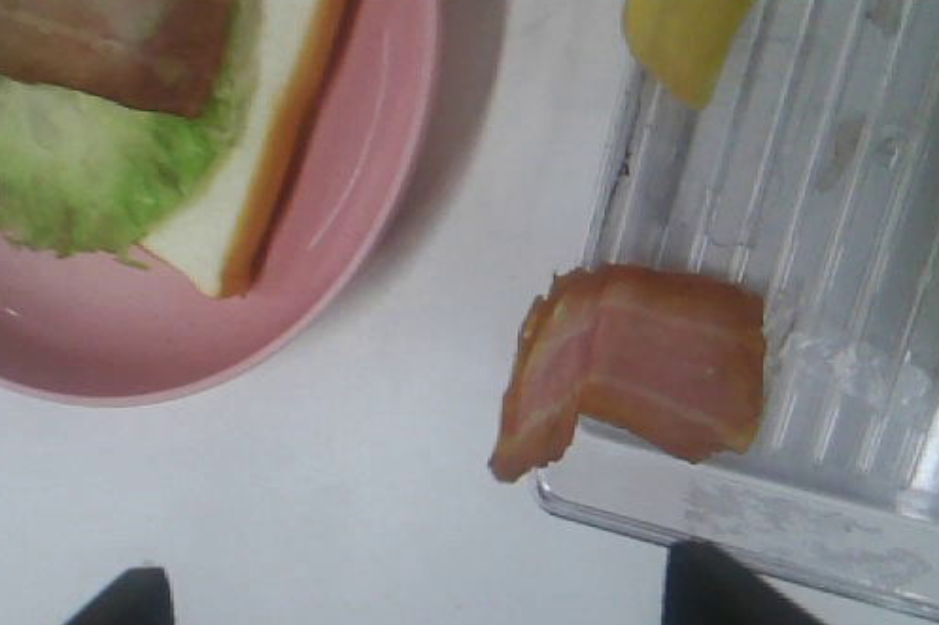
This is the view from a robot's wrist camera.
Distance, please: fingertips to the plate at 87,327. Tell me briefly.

Around 0.207 meters to the plate at 87,327.

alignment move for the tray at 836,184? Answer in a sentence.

Adjust 0.115 meters right and 0.031 meters up.

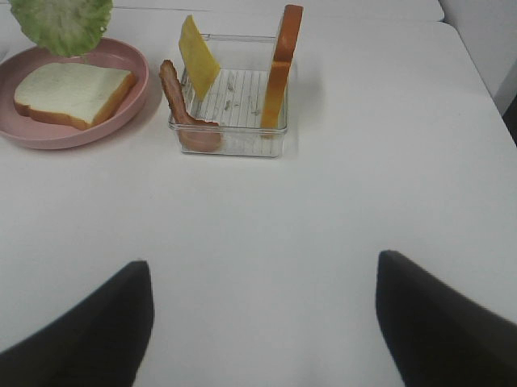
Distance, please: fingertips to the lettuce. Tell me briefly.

Around 0.442 meters to the lettuce.

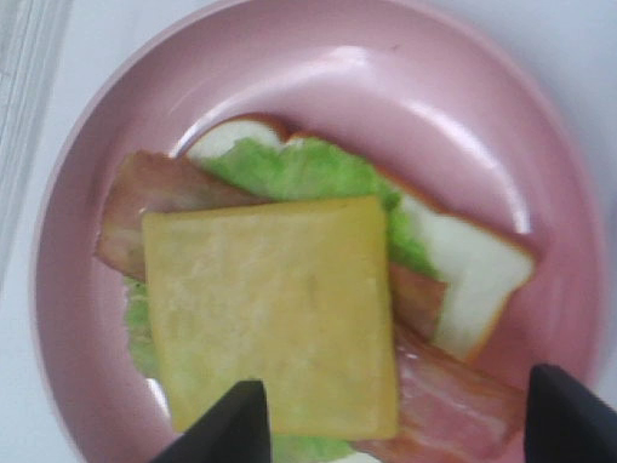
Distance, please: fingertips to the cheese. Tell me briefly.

Around 0.093 meters to the cheese.

